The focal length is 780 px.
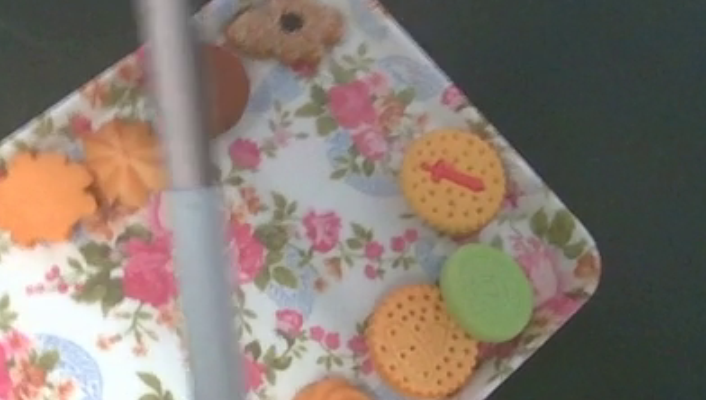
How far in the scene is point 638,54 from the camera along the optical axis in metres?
0.415

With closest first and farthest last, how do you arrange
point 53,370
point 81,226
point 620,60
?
point 53,370 → point 81,226 → point 620,60

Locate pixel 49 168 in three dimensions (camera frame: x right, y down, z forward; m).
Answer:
(-0.129, -0.013, 0.321)

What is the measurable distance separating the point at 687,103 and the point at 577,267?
4.46 inches

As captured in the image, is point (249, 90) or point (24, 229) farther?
point (249, 90)

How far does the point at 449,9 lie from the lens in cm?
40.2

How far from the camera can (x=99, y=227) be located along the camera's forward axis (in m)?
0.331

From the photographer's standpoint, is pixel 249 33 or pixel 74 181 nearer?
pixel 74 181

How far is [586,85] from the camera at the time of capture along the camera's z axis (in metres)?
0.403

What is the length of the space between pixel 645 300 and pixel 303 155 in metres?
0.171

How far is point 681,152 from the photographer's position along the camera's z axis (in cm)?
40.2

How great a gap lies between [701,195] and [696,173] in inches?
0.44

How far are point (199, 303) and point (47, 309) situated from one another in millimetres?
247

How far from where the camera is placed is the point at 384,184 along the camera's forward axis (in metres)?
0.363

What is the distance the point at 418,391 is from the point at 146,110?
173mm

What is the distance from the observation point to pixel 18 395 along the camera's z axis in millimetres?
304

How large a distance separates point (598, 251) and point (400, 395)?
11.8cm

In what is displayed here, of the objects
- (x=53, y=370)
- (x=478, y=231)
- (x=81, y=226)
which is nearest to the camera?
(x=53, y=370)

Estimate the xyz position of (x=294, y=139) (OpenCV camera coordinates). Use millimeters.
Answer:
(-28, -28, 361)

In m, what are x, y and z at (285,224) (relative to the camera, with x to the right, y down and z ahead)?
(-0.031, 0.011, 0.347)

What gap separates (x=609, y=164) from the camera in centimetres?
39.2

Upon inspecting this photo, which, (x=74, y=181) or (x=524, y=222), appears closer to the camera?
(x=74, y=181)

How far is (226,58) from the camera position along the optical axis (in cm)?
35.0
